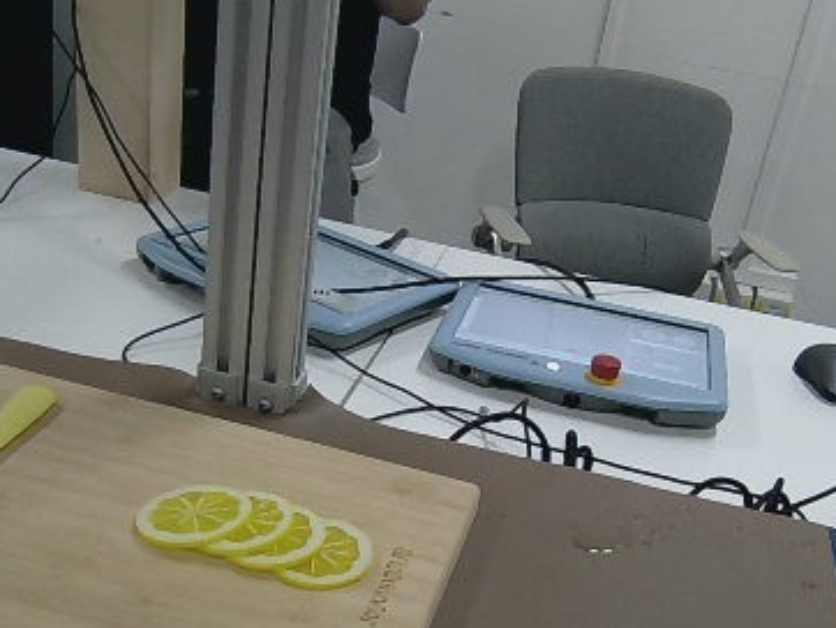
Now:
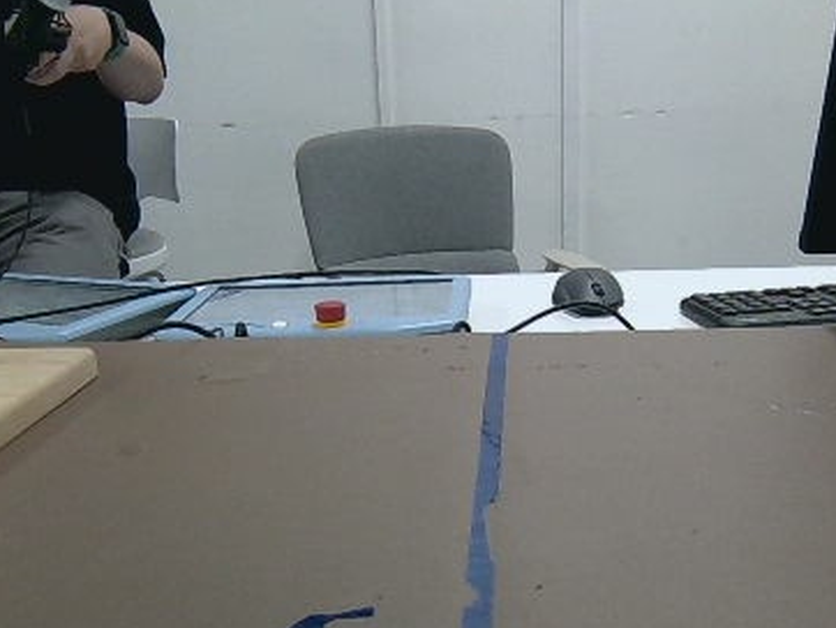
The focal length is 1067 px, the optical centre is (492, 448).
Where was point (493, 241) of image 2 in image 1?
[691, 207]
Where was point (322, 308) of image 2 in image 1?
[600, 363]
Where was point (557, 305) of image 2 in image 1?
[801, 377]
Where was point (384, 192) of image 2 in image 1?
[599, 138]
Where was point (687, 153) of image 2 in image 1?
out of view
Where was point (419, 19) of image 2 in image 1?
out of view
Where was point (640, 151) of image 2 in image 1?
out of view
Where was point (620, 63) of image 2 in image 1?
out of view
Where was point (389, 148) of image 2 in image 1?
[616, 95]
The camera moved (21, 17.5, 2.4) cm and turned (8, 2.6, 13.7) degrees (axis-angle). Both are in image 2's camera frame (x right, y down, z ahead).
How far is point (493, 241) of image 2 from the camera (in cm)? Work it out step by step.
In image 1: (691, 207)
Lens distortion: small
With the camera's turn undone = (691, 207) rotated by (-8, -2.6, -13.7) degrees = (594, 326)
Disparity in x = 594 − 493 = 101 px
Pixels from centre = 594 − 492 = 102 px
Depth = (focal length × move right − pixels from centre × move ahead) ÷ disparity = (1067 × 21 − 102 × 2.4) ÷ 101 = (22407 − 244.8) ÷ 101 = 22162.2 ÷ 101 = 219.4 cm
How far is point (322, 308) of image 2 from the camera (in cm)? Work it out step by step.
In image 1: (600, 363)
Lens distortion: small
With the camera's turn undone = (600, 363) rotated by (-8, -2.6, -13.7) degrees = (546, 494)
Disparity in x = 546 − 322 = 224 px
Pixels from centre = 546 − 492 = 54 px
Depth = (focal length × move right − pixels from centre × move ahead) ÷ disparity = (1067 × 21 − 54 × 2.4) ÷ 224 = (22407 − 129.6) ÷ 224 = 22277.4 ÷ 224 = 99.5 cm
